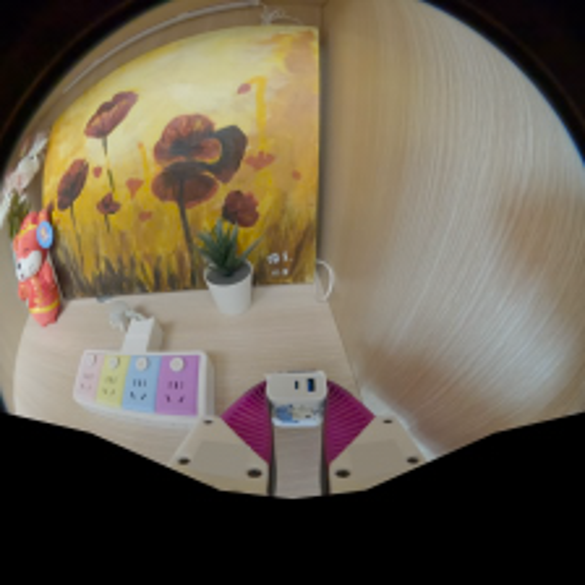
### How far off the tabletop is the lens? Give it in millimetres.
223 mm.

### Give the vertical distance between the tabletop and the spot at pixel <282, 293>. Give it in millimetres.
0 mm.

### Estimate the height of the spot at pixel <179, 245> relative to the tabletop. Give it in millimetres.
75 mm.

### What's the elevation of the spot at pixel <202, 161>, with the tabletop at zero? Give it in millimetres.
178 mm.

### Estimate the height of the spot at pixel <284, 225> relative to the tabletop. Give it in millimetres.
91 mm.

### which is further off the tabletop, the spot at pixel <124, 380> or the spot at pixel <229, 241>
The spot at pixel <229, 241>.

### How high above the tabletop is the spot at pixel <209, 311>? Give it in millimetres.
0 mm.

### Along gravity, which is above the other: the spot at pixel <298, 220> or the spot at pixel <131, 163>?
The spot at pixel <131, 163>.

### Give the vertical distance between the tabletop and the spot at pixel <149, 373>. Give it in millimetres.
36 mm.

